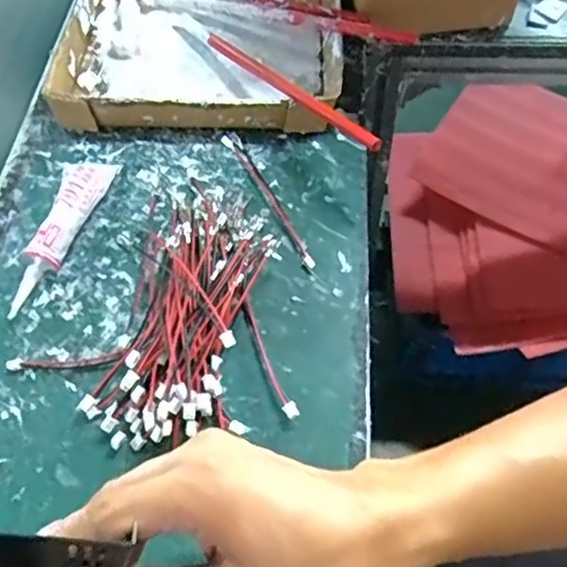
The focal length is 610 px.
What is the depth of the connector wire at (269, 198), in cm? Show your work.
Opposite edges: (226, 133), (314, 267)
Real size ~ 12.0 cm
Size in pixels = sqrt((314 - 226)**2 + (267 - 133)**2) = 160 px
Distance from the camera = focal length * real size / size in pixels = 610 * 12.0 / 160 = 45.8 cm
